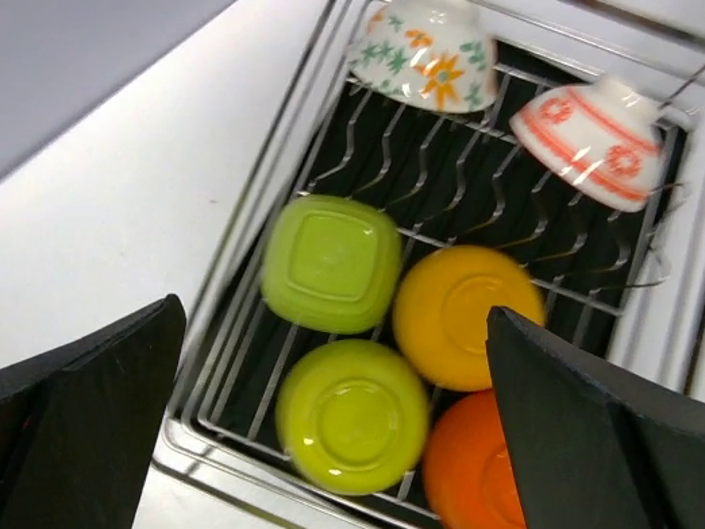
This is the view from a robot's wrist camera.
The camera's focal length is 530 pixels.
* **the lime green bowl at <351, 409> approach depth from the fingertips:** 6 centimeters
* **the orange bowl at <469, 481> lateral position vs fingertips:** 8 centimeters right
